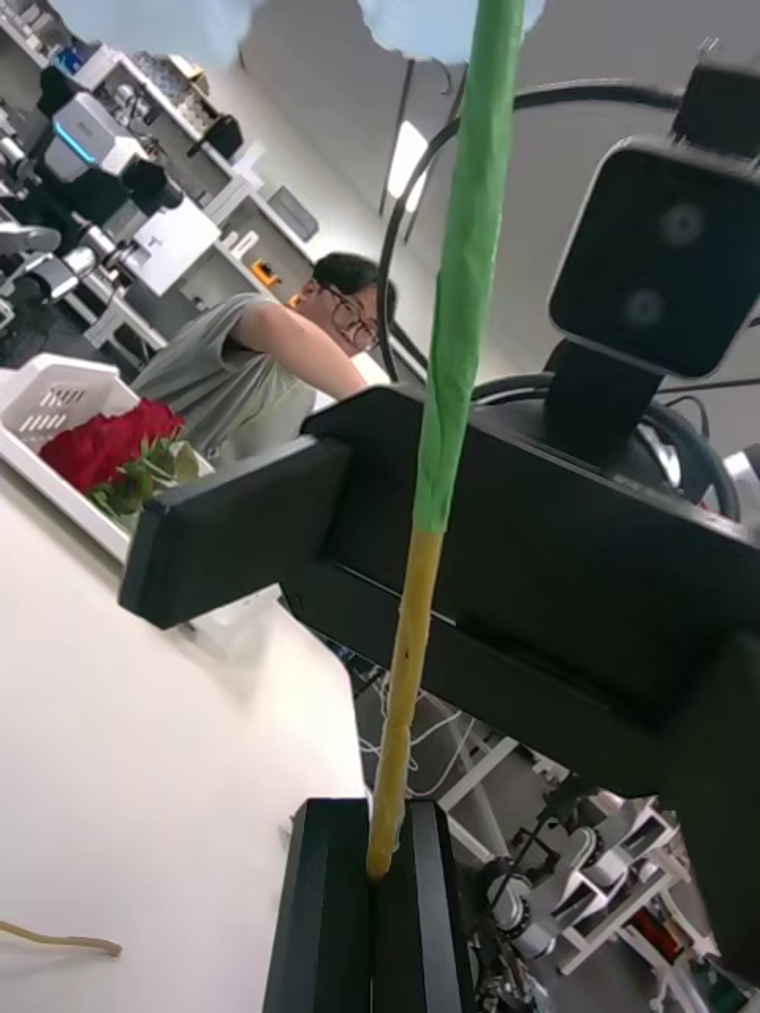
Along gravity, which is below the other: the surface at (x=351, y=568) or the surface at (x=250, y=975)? It's the surface at (x=250, y=975).
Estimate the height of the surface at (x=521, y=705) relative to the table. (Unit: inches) It's 10.7 inches up.
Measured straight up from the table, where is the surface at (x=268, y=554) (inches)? It's 10.1 inches up.
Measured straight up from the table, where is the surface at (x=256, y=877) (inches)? It's 0.0 inches up.
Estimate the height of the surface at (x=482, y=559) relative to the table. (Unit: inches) Its height is 11.3 inches.
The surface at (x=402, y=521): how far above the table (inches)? It's 11.1 inches up.
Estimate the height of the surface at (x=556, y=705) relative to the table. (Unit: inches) Its height is 10.9 inches.
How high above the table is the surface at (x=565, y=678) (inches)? It's 11.1 inches up.
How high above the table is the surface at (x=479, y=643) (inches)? It's 10.8 inches up.
